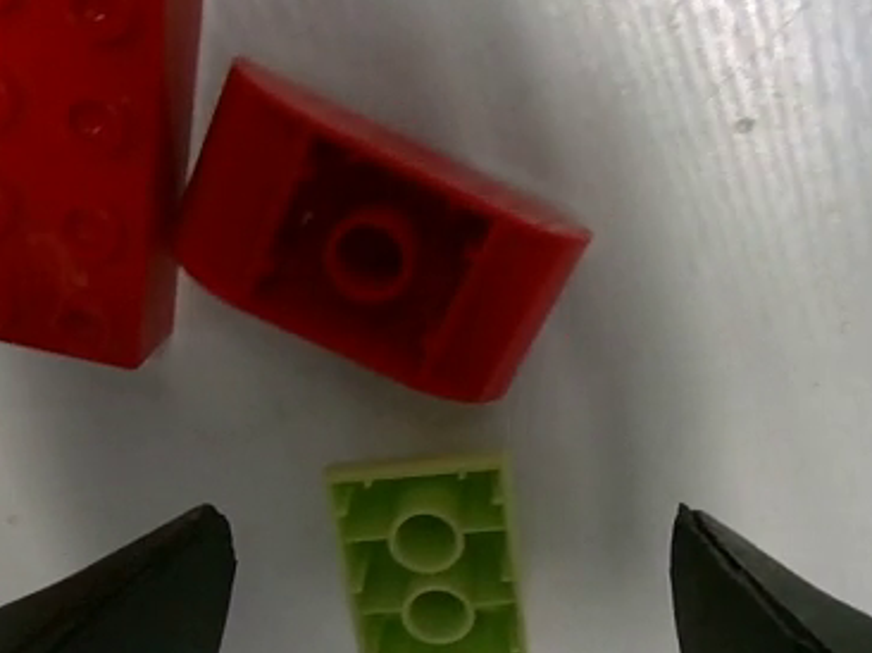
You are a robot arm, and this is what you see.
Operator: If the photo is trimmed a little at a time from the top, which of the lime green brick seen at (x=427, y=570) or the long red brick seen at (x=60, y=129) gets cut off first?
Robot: the long red brick
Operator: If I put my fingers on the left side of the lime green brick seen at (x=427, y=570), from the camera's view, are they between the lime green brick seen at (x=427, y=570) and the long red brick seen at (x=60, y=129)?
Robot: yes
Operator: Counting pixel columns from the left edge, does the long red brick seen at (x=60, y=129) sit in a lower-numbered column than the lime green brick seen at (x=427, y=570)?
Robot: yes
